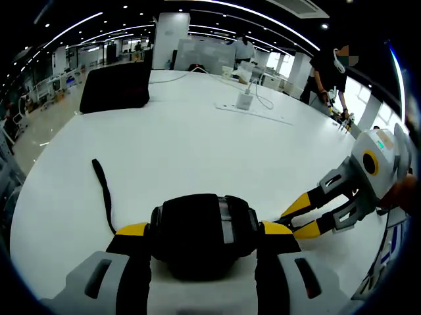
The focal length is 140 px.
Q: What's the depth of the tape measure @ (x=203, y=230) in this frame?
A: ~75 millimeters
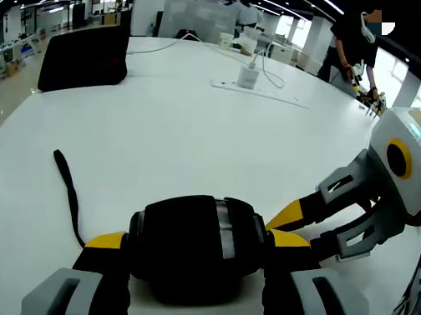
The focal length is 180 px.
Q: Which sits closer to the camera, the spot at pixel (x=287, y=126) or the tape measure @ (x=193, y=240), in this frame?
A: the tape measure @ (x=193, y=240)
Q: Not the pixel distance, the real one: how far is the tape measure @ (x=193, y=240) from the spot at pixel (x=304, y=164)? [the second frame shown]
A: ~263 millimeters
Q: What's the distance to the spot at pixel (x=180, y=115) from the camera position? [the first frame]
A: ~339 millimeters
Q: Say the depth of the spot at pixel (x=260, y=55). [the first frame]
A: ~4499 millimeters
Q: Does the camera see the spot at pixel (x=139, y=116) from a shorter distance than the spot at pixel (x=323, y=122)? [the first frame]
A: yep
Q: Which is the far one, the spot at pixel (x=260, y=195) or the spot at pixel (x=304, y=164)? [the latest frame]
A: the spot at pixel (x=304, y=164)
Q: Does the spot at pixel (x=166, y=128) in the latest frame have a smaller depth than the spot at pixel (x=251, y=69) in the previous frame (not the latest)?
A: yep
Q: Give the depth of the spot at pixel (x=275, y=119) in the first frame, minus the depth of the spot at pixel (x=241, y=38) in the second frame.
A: -324 millimeters
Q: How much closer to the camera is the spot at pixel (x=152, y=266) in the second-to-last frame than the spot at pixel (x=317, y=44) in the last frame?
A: 3936 millimeters
